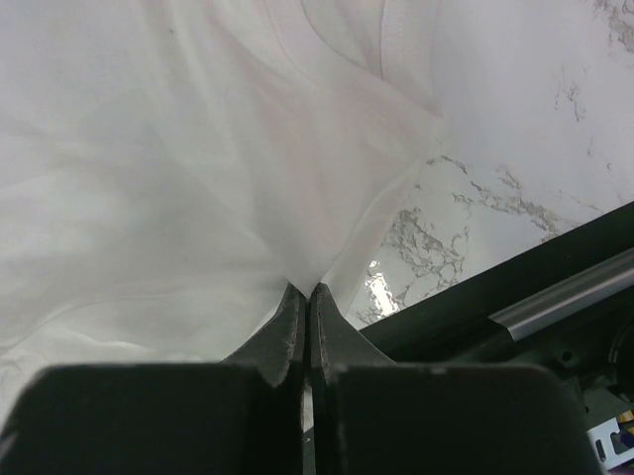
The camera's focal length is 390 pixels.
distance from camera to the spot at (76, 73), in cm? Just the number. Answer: 17.2
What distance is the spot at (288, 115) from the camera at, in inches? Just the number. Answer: 7.4
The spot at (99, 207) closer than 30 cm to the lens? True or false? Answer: True.
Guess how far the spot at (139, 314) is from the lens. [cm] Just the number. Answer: 19.9
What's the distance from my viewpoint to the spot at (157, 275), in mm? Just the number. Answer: 197
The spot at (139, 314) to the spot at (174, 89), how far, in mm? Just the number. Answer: 113
